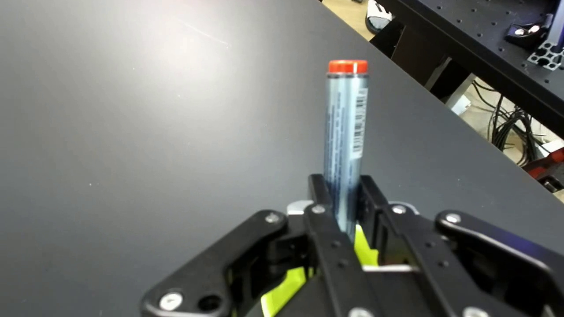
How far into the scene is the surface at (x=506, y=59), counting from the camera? 37.6 cm.
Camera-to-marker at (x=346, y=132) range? 14.9 cm.
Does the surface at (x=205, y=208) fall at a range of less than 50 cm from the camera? Yes.
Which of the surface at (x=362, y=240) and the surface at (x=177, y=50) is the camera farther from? The surface at (x=177, y=50).
